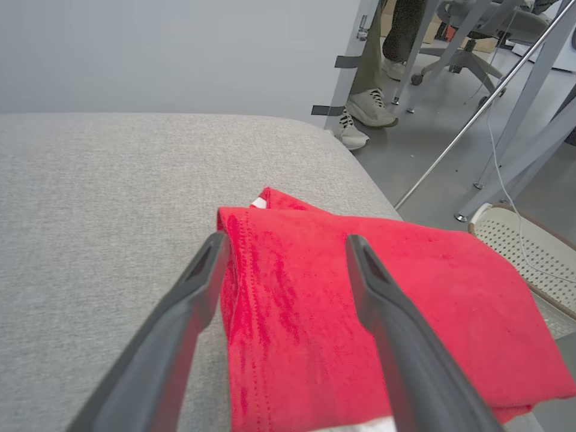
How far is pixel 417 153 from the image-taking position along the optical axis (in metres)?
1.397

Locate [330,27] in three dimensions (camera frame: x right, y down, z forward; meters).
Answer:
(0.072, -0.314, 0.488)

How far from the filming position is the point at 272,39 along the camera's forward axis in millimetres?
484

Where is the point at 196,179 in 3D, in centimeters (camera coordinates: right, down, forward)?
(-8.2, -3.2, 26.1)

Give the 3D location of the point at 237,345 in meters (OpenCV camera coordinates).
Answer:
(-0.025, 0.065, 0.147)

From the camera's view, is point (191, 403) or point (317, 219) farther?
point (317, 219)

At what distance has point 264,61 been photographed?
507 mm

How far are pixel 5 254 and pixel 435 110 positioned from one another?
6.550 ft

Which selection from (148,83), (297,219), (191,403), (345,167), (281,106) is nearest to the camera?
(191,403)

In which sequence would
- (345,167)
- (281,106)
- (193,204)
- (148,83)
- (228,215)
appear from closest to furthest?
(228,215) < (193,204) < (345,167) < (148,83) < (281,106)

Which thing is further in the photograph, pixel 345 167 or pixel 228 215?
pixel 345 167

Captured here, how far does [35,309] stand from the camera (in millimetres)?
156

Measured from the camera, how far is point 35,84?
45.0 cm

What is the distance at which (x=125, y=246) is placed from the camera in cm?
19.7

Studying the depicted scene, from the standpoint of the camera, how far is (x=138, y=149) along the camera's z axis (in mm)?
276

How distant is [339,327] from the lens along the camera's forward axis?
0.164 meters

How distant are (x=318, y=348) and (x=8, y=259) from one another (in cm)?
19.5

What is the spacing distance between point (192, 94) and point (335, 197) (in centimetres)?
37.2

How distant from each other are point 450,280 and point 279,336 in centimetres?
13.1

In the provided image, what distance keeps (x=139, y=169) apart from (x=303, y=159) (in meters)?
0.169

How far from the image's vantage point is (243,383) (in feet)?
0.432

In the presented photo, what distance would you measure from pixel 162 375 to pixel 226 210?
13.0 centimetres
